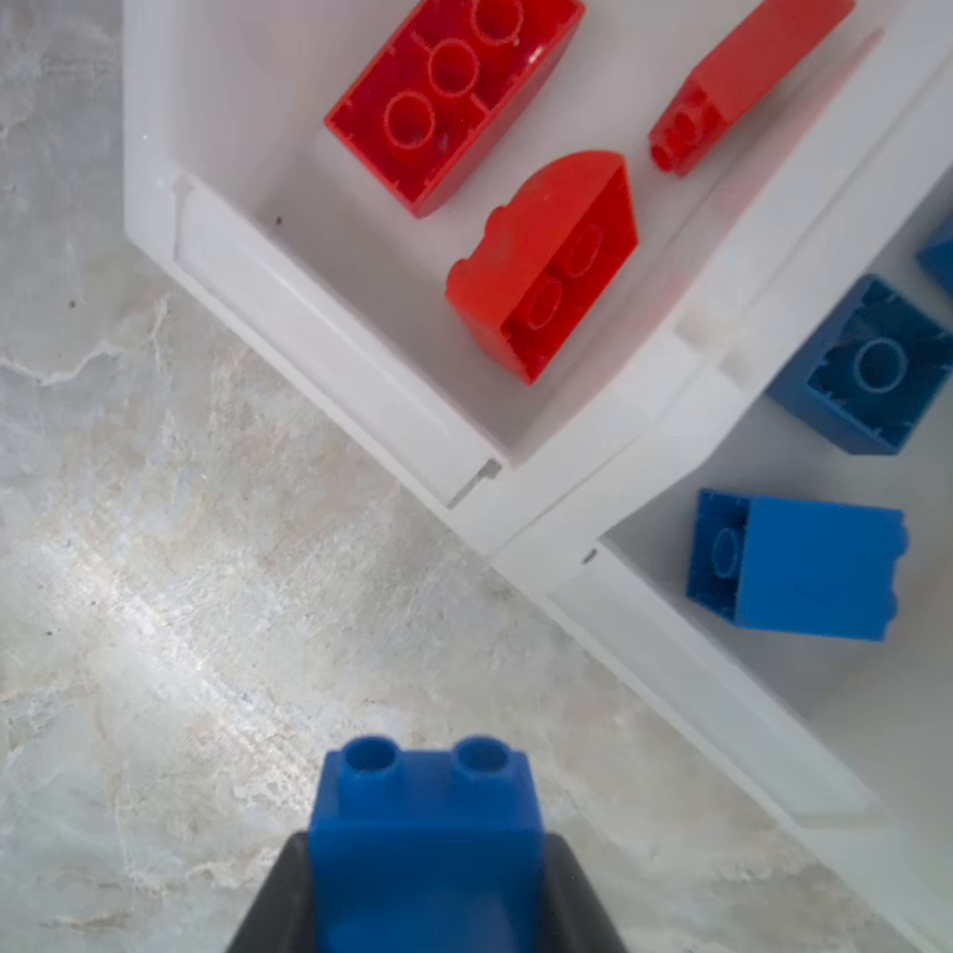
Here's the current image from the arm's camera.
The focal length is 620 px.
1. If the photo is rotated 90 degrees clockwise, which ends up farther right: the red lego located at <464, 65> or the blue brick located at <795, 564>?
the red lego
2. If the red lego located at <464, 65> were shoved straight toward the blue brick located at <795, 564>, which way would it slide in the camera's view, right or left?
right
